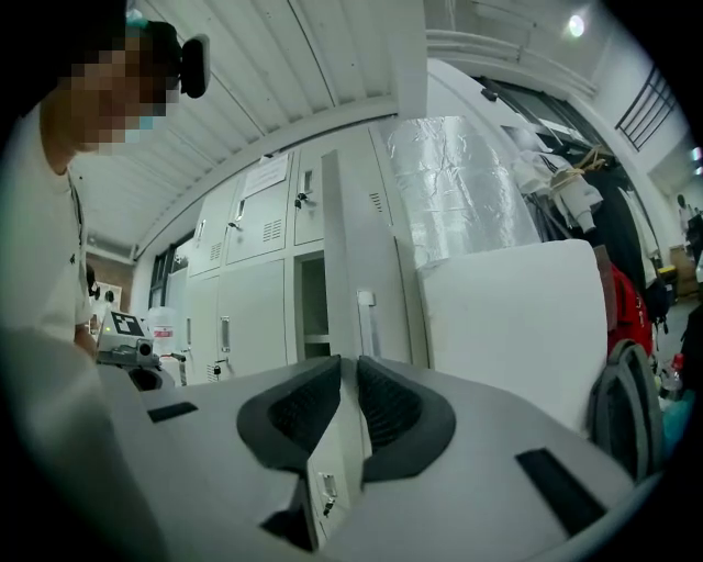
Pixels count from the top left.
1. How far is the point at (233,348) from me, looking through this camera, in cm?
42.1 cm
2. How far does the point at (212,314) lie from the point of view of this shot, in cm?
47.7 cm
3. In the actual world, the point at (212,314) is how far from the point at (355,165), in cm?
68.3 cm
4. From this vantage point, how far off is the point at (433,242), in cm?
35.7 cm
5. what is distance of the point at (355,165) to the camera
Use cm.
44.2 cm
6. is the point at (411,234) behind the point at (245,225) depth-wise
No
